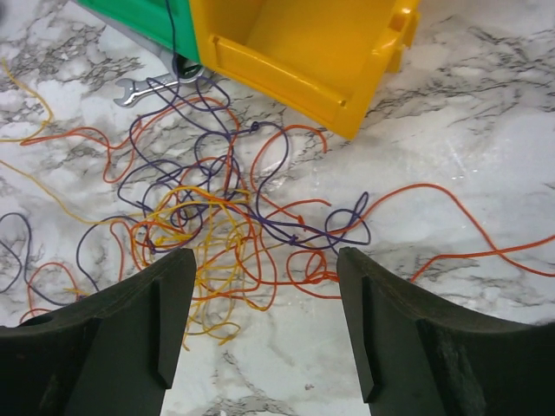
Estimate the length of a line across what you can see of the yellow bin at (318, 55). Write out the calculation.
True span ≈ 12.4 cm
Edge pixels: (212, 69), (397, 69)
Span in pixels = 397 - 212 = 185 px
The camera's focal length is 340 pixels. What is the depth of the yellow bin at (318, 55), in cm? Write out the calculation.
Distance from the camera = focal length · true span / span in pixels = 340 · 12.4 / 185 = 22.8 cm
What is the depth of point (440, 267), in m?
0.233
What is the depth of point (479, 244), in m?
0.225
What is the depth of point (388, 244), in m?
0.242
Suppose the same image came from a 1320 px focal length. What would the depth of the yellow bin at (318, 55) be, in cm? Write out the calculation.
Distance from the camera = focal length · true span / span in pixels = 1320 · 12.4 / 185 = 88.5 cm
